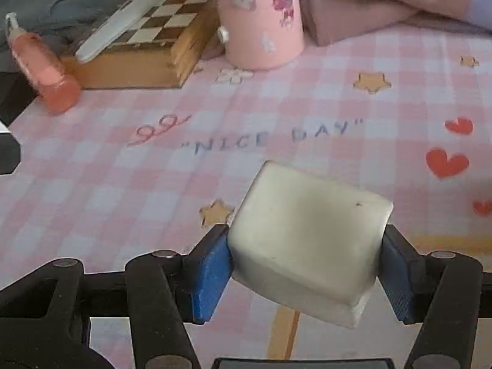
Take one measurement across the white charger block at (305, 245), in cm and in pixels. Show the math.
True size ≈ 4.0 cm
Endpoints: (286, 305), (326, 179)
Size in pixels = √((326 - 286)² + (305 - 179)²) = 132 px
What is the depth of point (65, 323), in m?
0.060
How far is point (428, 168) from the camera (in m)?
0.331
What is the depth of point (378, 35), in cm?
49.7
